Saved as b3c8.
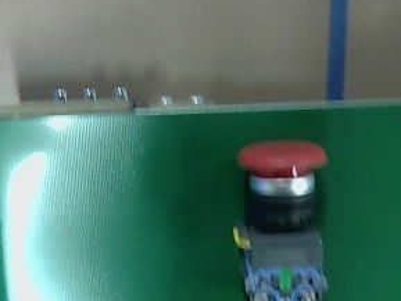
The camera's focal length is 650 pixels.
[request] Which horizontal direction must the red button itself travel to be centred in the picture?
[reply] Left.
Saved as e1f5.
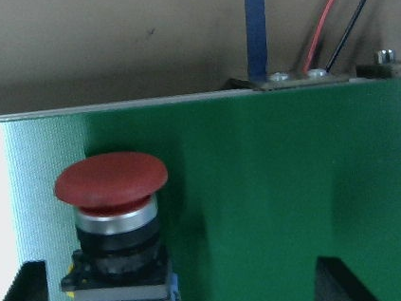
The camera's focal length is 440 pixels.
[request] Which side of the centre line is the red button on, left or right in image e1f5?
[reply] Left.
